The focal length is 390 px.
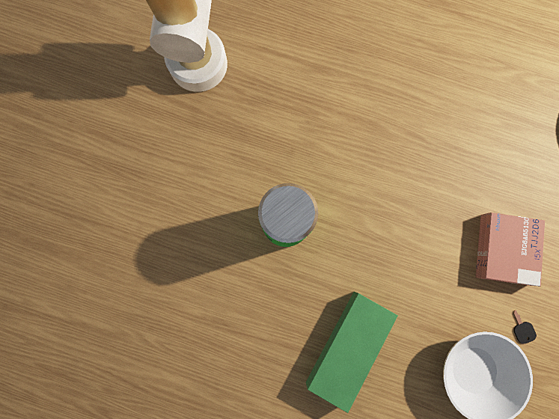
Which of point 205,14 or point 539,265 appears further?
point 539,265

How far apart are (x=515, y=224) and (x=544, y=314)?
13.3cm

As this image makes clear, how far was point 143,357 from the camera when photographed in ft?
1.719

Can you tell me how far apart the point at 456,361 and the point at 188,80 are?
1.713ft

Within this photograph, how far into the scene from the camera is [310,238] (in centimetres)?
54.6

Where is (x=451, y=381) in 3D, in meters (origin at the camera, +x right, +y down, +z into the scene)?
(0.225, 0.225, 0.512)

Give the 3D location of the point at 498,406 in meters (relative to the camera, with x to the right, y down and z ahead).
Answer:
(0.280, 0.251, 0.498)

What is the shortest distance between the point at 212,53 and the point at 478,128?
0.392 m

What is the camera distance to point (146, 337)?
52.7 cm

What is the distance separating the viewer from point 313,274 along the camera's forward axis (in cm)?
53.9

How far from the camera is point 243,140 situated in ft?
1.852

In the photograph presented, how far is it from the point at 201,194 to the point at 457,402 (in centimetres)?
43.1

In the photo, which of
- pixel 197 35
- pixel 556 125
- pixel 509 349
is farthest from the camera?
pixel 556 125

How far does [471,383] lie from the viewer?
0.517m

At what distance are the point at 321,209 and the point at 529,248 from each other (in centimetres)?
27.8

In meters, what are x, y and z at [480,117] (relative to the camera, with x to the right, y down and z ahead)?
(0.290, -0.133, 0.571)

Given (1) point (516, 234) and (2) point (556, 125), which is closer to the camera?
(1) point (516, 234)

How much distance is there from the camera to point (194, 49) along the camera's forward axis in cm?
46.6

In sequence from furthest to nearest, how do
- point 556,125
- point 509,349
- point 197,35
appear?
1. point 556,125
2. point 509,349
3. point 197,35

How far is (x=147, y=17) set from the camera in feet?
1.932

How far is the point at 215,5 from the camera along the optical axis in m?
0.592

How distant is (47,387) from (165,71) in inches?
18.16
